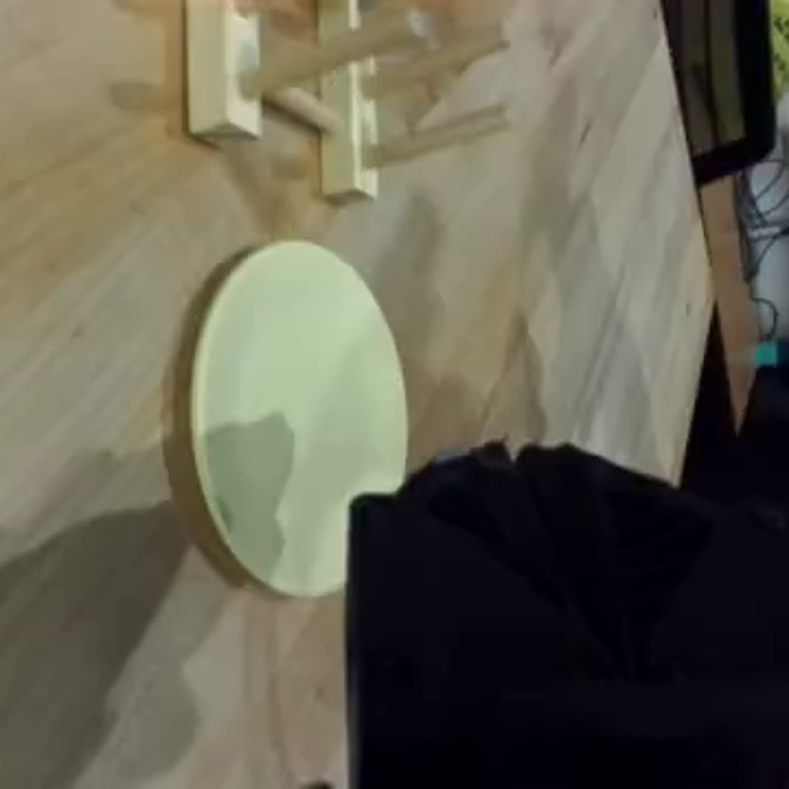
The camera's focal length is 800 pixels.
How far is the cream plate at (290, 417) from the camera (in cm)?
27.2
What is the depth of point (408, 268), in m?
0.338
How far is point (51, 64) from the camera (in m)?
0.198
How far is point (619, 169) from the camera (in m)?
0.619
